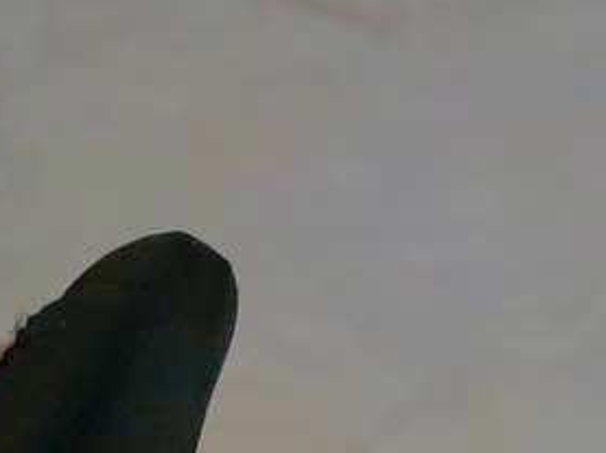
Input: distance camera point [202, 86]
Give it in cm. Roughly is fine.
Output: 51 cm
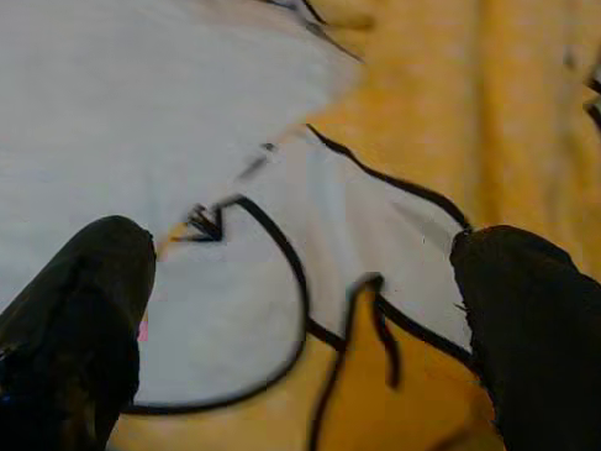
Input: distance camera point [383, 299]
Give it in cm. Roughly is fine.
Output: 23 cm
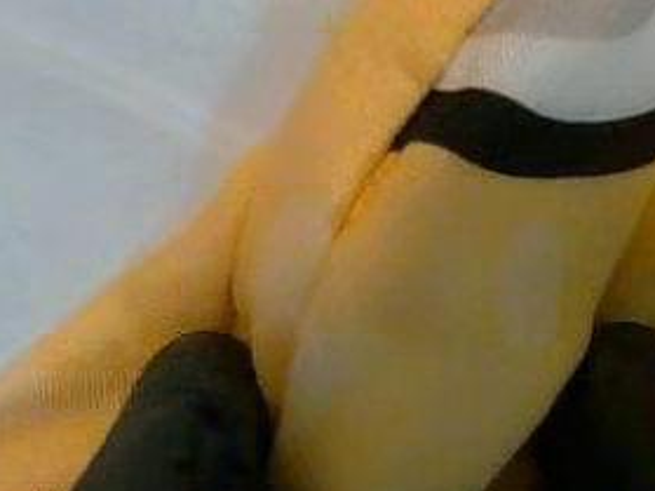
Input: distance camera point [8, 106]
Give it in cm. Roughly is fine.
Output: 10 cm
